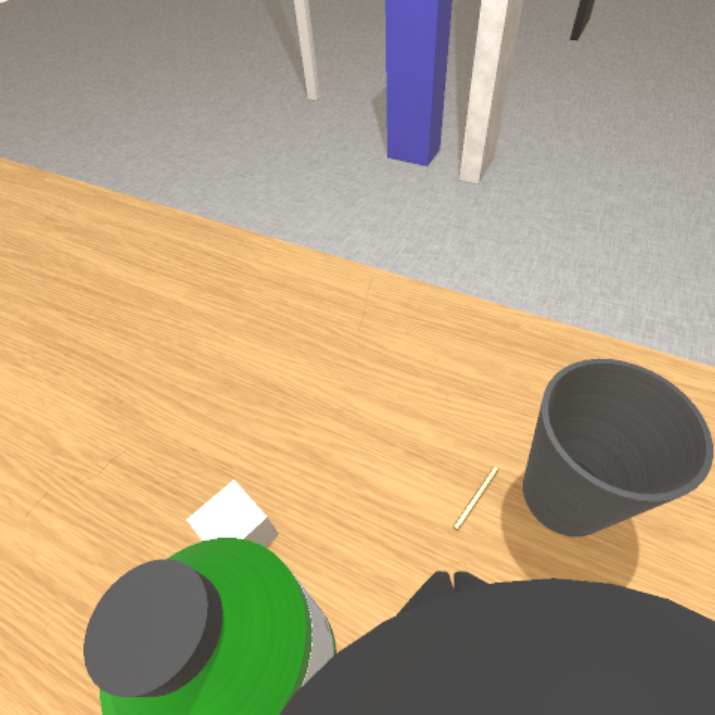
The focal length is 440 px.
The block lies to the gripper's left.
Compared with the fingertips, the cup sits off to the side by 120 millimeters right.
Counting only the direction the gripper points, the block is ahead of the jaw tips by 134 millimeters.
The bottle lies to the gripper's left.
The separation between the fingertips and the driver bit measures 175 millimeters.
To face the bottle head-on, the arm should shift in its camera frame down.
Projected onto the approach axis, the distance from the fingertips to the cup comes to 152 millimeters.
